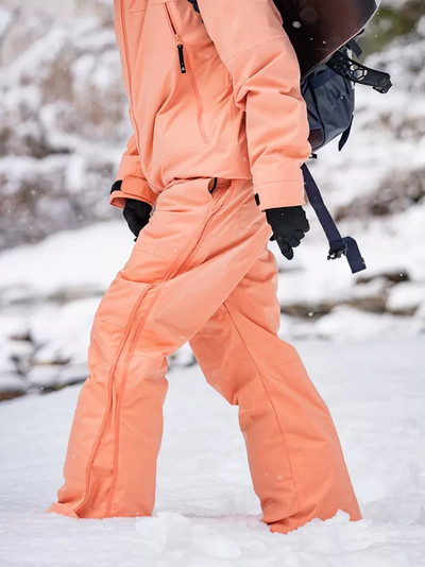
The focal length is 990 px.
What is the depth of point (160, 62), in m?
2.412
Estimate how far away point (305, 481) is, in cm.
255.5
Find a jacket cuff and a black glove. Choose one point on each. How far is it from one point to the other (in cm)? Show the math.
Jacket cuff: at (281, 194), depth ≈ 231.8 cm
Black glove: at (288, 227), depth ≈ 231.9 cm
Difference across the image ≈ 7.9 cm
Depth difference = 231.9 − 231.8 = 0.1 cm
Total distance = √(difference across the image² + depth difference²) = √(7.9² + 0.1²) = 7.9 cm
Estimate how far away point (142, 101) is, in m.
2.474
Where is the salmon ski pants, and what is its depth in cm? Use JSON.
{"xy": [233, 353], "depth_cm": 262.7}
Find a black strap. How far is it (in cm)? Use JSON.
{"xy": [332, 227], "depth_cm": 264.0}
